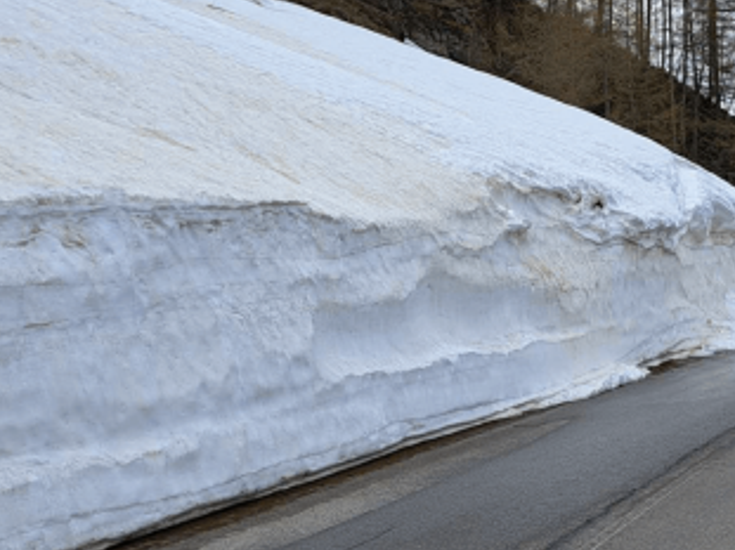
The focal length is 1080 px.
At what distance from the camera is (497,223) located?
1253 cm

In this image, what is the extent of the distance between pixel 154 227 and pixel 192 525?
228 centimetres

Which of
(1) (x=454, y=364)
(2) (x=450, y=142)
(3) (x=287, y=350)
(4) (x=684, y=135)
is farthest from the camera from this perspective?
(4) (x=684, y=135)

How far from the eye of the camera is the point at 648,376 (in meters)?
13.1

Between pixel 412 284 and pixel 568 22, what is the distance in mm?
22429

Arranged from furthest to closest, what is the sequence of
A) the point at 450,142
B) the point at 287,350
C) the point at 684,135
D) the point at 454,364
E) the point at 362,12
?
the point at 684,135 > the point at 362,12 > the point at 450,142 > the point at 454,364 > the point at 287,350

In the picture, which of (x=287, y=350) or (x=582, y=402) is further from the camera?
(x=582, y=402)

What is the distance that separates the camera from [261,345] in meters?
8.59

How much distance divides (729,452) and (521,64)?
2529 cm

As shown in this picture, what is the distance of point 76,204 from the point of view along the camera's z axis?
7.86 m

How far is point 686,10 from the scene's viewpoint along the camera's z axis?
42.7 metres

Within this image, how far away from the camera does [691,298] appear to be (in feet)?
53.8

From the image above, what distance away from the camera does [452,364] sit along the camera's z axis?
1052cm

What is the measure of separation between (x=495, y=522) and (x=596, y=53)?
27.7 metres

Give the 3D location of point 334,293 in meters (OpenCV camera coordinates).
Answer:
(-0.23, 0.16, 9.64)

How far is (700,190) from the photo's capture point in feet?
60.6

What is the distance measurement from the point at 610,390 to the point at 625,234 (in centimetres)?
365

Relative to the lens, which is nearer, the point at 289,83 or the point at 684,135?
the point at 289,83

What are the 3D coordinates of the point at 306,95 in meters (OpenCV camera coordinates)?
(-0.71, -2.33, 14.20)

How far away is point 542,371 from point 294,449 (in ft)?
14.2

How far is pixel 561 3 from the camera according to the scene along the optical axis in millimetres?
36731

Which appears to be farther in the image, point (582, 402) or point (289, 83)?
point (289, 83)

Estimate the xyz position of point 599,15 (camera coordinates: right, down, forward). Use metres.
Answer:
(8.12, -9.02, 36.29)
